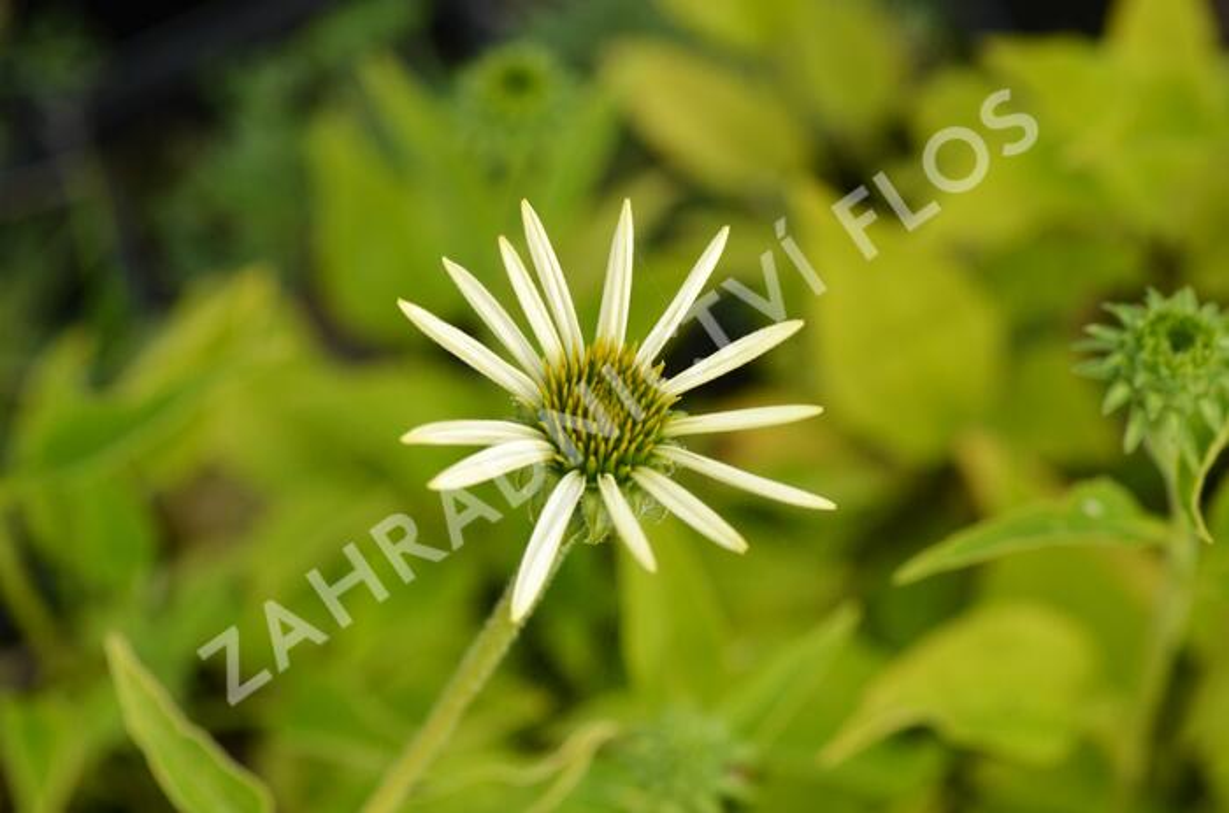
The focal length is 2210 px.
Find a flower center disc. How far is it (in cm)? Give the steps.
Position in the image: (603, 411)
Edge pixels: (590, 346), (620, 480)
Apparent size = √((620 − 590)² + (480 − 346)²) = 137 px
Physical size ≈ 2.0 cm
Distance from the camera = focal length × physical size ÷ apparent size = 2210 × 2.0 ÷ 137 = 32.3 cm
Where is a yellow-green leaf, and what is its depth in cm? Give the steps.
Position in the image: (982, 689)
Edge pixels: (824, 752), (1091, 664)
Apparent size = √((1091 − 824)² + (752 − 664)²) = 281 px
Physical size ≈ 5.7 cm
Distance from the camera = focal length × physical size ÷ apparent size = 2210 × 5.7 ÷ 281 = 44.8 cm
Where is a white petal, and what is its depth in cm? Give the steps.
Position in the image: (745, 480)
Edge pixels: (657, 450), (834, 510)
Apparent size = √((834 − 657)² + (510 − 450)²) = 187 px
Physical size ≈ 2.6 cm
Distance from the camera = focal length × physical size ÷ apparent size = 2210 × 2.6 ÷ 187 = 30.7 cm
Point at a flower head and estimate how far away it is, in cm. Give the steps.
Position in the image: (597, 406)
Edge pixels: (401, 301), (829, 508)
Apparent size = √((829 − 401)² + (508 − 301)²) = 475 px
Physical size ≈ 6.9 cm
Distance from the camera = focal length × physical size ÷ apparent size = 2210 × 6.9 ÷ 475 = 32.1 cm
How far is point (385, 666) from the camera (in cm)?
53.6
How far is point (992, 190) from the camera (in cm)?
57.0
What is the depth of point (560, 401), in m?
0.324
